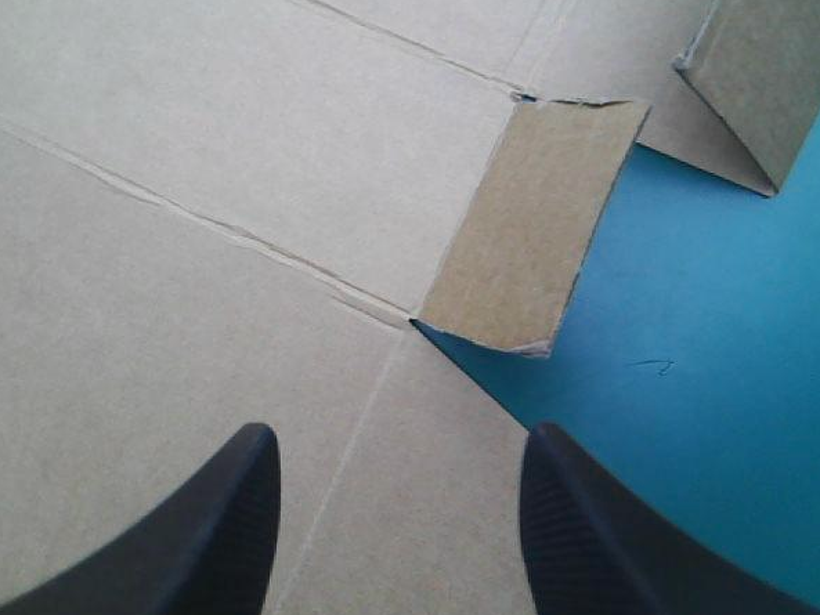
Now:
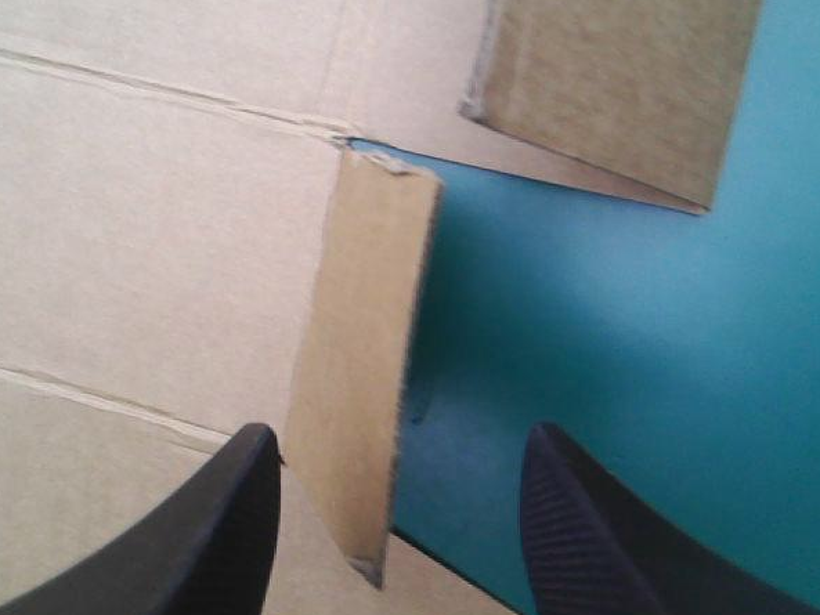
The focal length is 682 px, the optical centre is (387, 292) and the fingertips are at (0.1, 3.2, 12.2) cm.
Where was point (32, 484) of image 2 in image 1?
[210, 314]
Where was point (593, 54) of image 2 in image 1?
[750, 55]
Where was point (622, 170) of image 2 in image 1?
[743, 138]
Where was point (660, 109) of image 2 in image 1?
[773, 106]
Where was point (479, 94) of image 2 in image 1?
[689, 55]
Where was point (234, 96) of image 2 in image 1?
[444, 49]
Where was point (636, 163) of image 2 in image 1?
[751, 137]
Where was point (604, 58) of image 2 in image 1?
[755, 59]
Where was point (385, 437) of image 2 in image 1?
[570, 263]
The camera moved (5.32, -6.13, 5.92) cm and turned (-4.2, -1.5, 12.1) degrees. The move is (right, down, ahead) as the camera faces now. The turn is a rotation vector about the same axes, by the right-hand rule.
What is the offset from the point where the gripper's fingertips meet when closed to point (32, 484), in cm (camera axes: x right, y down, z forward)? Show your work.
Same point in image 1: (210, 314)
Lens distortion: small
Without the rotation = (210, 314) rotated by (4.2, 1.5, -12.1) degrees = (232, 299)
Parallax in x = 232 − 32 = 200 px
Pixels from centre = 232 − 387 = -155 px
Depth = (focal length × move right − pixels from centre × move ahead) ÷ parallax = (682 × 5.32 − (-155) × 5.92) ÷ 200 = (3628.24 − (-917.6)) ÷ 200 = 4545.84 ÷ 200 = 22.7 cm
Right of the camera ≈ -11.6 cm
Down from the camera ≈ 6.3 cm
From the fingertips = (right, down, depth) − fingertips = (-11.6, 6.3, 22.7) − (0.1, 3.2, 12.2) = (-11.7, 3.1, 10.5) cm
Between the fingers? no
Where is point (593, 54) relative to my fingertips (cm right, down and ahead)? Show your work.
Same point in image 1: (750, 55)
Lens distortion: small
Without the rotation = (750, 55) rotated by (4.2, 1.5, -12.1) degrees = (719, -83)
Parallax in y = -83 − 54 = -137 px
Pixels from centre = -83 − 292 = -375 px
Depth = (focal length × move down − pixels from centre × move ahead) ÷ parallax = (682 × (-6.13) − (-375) × 5.92) ÷ (-137) = (-4180.66 − (-2220)) ÷ (-137) = -1960.66 ÷ (-137) = 14.3 cm
Right of the camera = (x − centre x) × depth ÷ focal length = (593 − 387) × 14.3 ÷ 682 = 4.3 cm
Down from the camera = (y − centre y) × depth ÷ focal length = (54 − 292) × 14.3 ÷ 682 = -5.0 cm
From the fingertips = (right, down, depth) − fingertips = (4.3, -5.0, 14.3) − (0.1, 3.2, 12.2) = (4.2, -8.2, 2.1) cm
Between the fingers? no
